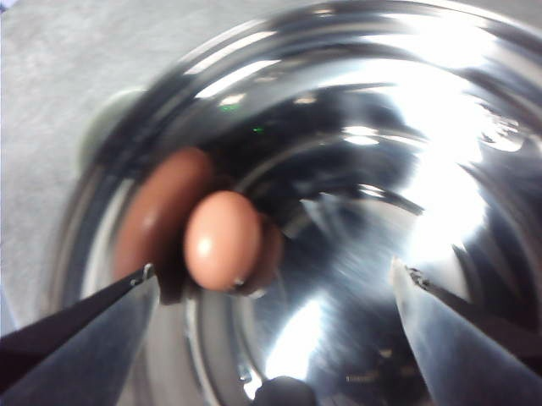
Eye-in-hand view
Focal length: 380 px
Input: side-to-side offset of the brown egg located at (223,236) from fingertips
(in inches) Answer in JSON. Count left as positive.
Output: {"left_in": 1.2}
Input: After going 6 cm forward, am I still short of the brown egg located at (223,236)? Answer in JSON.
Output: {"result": true}
